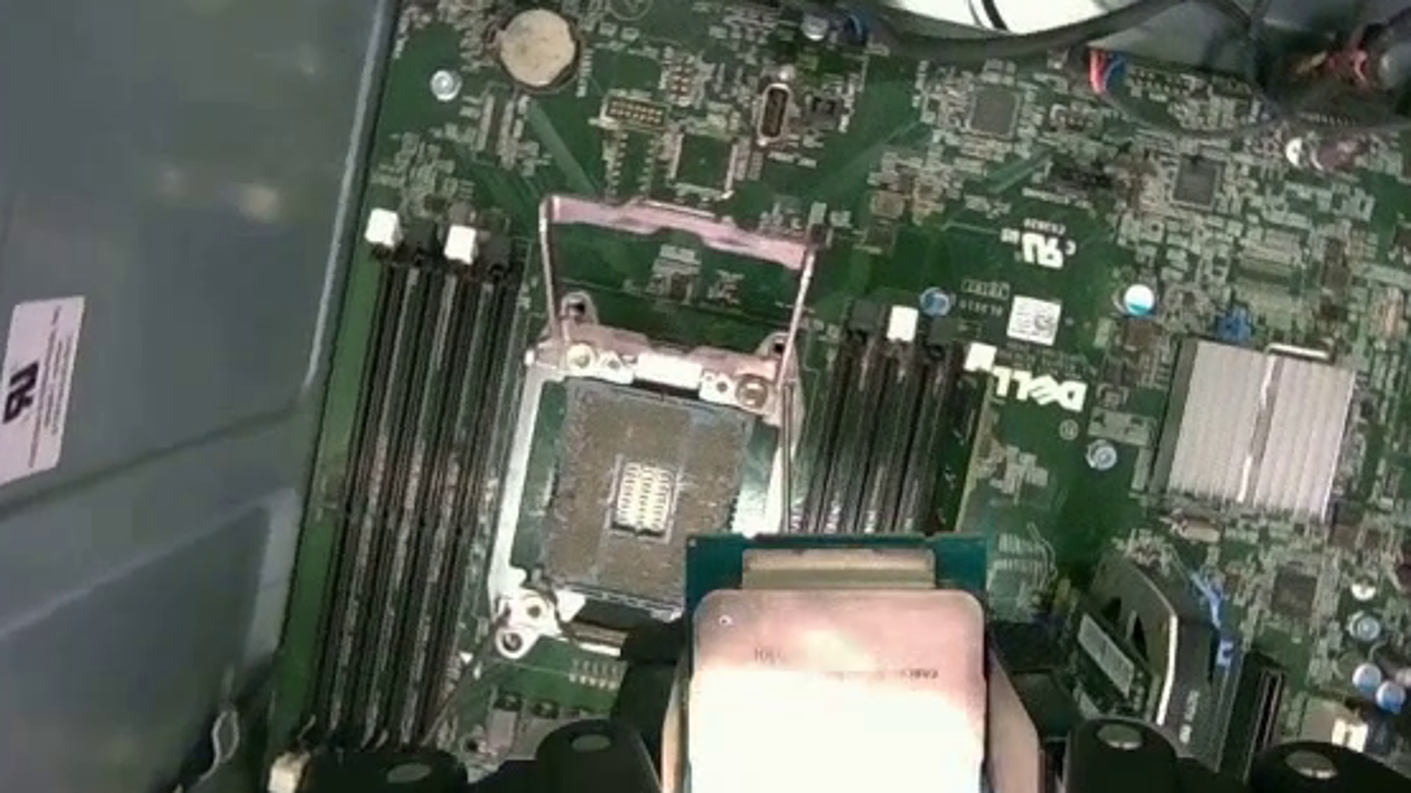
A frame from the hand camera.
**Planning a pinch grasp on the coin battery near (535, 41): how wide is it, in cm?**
Looks like 2.2 cm.

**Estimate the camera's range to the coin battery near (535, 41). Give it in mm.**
About 265 mm from the camera.

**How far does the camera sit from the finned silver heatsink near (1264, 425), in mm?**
267 mm from the camera.

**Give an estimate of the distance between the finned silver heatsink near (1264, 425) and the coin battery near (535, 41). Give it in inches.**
I'd say 8.6 in.

